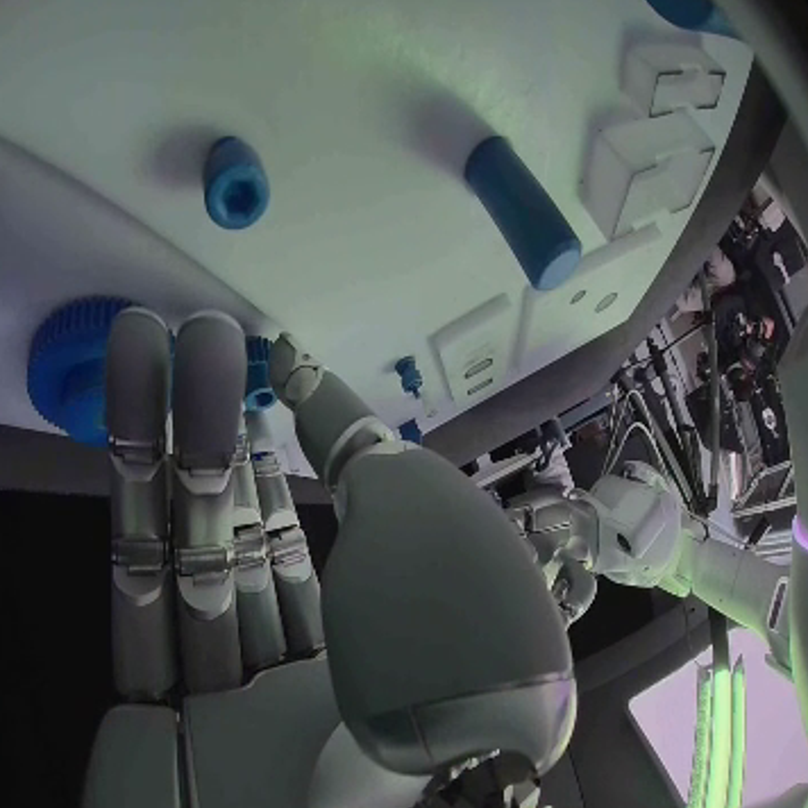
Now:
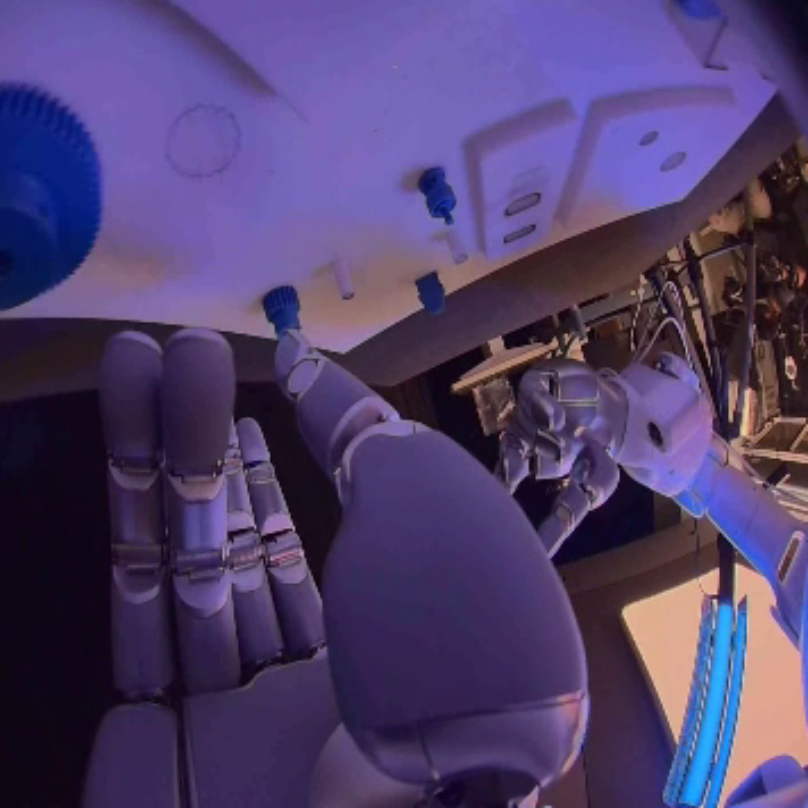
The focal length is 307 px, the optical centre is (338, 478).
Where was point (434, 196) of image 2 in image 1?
[406, 379]
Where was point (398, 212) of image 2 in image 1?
[380, 386]
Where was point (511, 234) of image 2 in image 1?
[473, 388]
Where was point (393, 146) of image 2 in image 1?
[375, 349]
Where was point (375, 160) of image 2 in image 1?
[362, 358]
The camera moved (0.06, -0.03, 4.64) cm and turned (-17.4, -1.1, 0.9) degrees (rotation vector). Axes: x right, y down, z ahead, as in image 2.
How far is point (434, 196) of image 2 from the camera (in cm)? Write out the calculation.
Match in image 1: (406, 379)
Lens distortion: too large to triangulate
Depth by eye ≈ 11.1 cm
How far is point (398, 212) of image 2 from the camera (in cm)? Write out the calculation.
Match in image 1: (380, 386)
Lens distortion: too large to triangulate
Depth by eye ≈ 13.3 cm
